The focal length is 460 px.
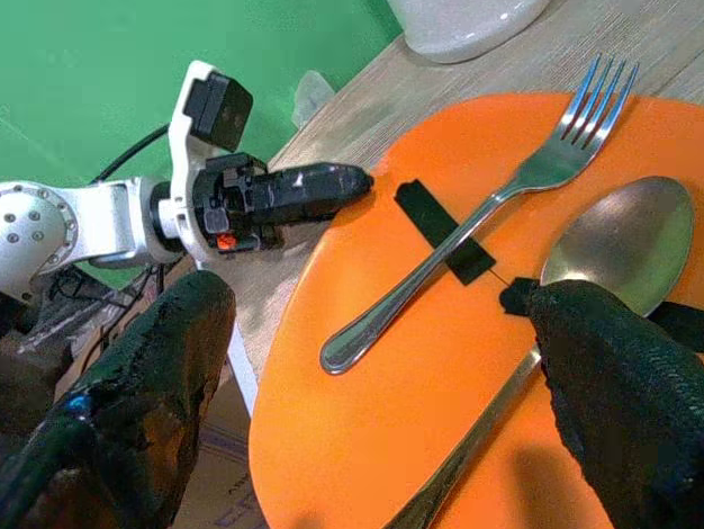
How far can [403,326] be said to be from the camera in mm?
214

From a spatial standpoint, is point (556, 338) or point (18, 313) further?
point (18, 313)

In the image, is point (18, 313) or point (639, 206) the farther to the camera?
point (18, 313)

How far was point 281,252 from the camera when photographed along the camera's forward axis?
1.022ft

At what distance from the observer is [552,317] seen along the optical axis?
89 millimetres

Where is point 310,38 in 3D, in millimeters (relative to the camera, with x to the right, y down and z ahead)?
(-34, -186, 372)

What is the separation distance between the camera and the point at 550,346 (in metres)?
0.091

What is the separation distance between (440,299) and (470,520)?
0.091 meters

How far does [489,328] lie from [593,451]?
110 mm

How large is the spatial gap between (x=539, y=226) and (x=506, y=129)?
0.225ft

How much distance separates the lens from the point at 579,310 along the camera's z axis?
0.082 meters

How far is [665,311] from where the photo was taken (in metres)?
0.149

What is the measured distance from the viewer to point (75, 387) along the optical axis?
0.063 m

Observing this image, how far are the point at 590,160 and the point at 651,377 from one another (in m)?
0.159

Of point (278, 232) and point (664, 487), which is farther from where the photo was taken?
point (278, 232)

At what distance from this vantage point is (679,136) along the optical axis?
0.585 ft

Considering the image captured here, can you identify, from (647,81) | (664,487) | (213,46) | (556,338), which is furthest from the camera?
(213,46)

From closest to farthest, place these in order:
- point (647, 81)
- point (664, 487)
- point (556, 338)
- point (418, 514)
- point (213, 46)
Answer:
point (664, 487) < point (556, 338) < point (418, 514) < point (647, 81) < point (213, 46)

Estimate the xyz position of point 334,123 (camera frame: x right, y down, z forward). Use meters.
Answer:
(-0.015, -0.117, 0.375)

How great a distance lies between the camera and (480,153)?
24.4 centimetres

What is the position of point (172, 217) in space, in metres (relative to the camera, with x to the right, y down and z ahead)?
(-0.107, -0.028, 0.270)

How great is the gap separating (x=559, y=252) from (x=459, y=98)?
15.2cm

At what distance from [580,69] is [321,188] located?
153 mm
